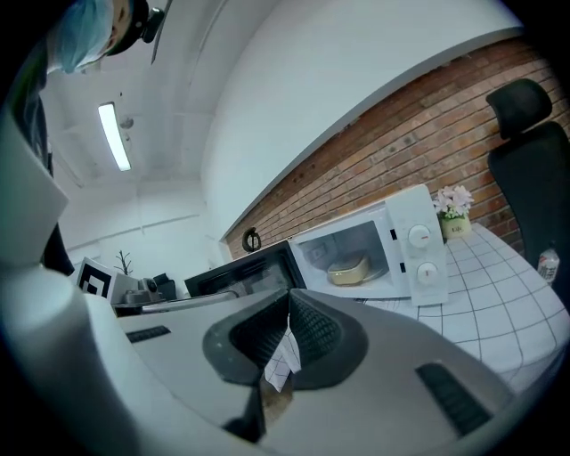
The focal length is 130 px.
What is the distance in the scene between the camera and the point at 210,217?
2.777 meters

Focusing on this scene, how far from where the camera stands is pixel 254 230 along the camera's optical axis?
1.004 metres

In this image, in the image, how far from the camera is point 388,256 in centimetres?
25.6

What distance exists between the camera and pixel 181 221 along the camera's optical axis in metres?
2.497

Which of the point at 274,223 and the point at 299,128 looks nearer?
the point at 299,128

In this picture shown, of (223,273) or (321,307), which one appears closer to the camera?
(321,307)

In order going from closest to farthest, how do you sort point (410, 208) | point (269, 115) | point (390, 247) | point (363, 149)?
1. point (410, 208)
2. point (390, 247)
3. point (363, 149)
4. point (269, 115)

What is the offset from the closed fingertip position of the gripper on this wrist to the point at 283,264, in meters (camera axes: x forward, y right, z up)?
(0.354, -0.006, -0.082)

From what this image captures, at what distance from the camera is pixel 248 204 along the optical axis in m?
1.318

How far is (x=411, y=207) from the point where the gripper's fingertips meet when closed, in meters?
0.250

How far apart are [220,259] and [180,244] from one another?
92.2 centimetres

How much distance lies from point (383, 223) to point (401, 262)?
95mm

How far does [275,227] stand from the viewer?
4.360ft

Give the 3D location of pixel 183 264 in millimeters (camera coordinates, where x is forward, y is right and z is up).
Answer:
(2306, -2147, -793)

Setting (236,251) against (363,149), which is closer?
(363,149)

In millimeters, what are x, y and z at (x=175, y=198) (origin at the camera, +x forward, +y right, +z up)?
(2533, -2554, 628)

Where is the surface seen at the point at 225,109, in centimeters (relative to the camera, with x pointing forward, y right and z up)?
(131.5, -79.1, 149.6)

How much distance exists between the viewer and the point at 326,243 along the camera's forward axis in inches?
24.95

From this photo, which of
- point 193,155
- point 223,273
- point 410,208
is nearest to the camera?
point 410,208

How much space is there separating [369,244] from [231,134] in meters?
1.697

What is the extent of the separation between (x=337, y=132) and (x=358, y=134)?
0.363 feet

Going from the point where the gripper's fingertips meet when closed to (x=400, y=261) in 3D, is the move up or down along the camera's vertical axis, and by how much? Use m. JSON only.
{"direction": "down", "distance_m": 0.025}

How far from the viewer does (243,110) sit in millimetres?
1045

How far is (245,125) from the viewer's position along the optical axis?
1066 mm

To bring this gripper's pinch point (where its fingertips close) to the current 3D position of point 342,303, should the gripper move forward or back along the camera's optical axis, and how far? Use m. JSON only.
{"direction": "back", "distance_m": 0.029}

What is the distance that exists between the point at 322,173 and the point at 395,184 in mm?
430

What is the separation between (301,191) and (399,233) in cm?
81.7
